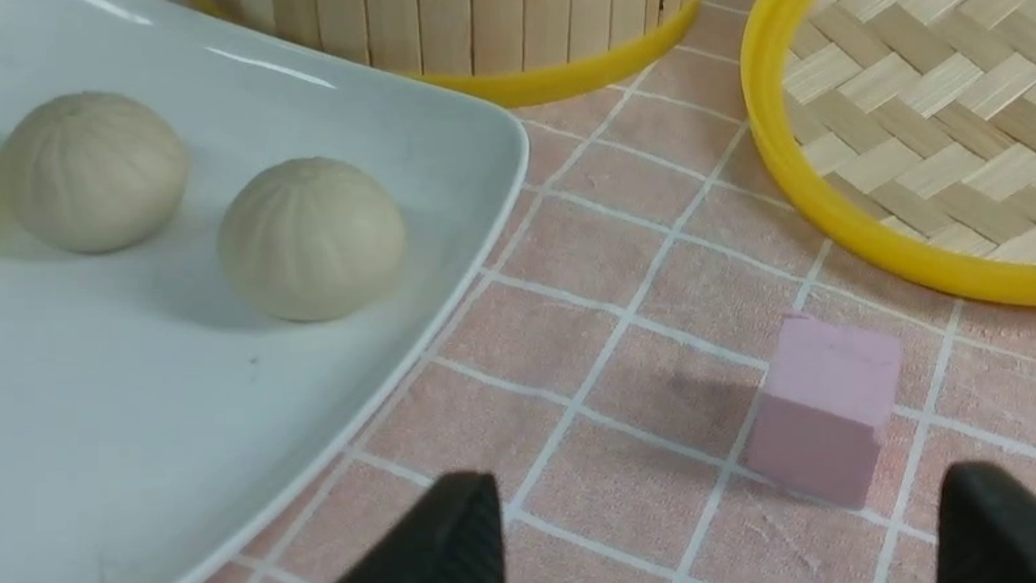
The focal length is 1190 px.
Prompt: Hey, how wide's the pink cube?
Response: Maybe 3.3 centimeters.

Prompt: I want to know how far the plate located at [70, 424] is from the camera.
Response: Looks like 32.4 centimeters.

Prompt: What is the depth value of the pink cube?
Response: Around 32.1 centimeters.

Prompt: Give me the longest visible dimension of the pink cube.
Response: around 4.7 centimeters

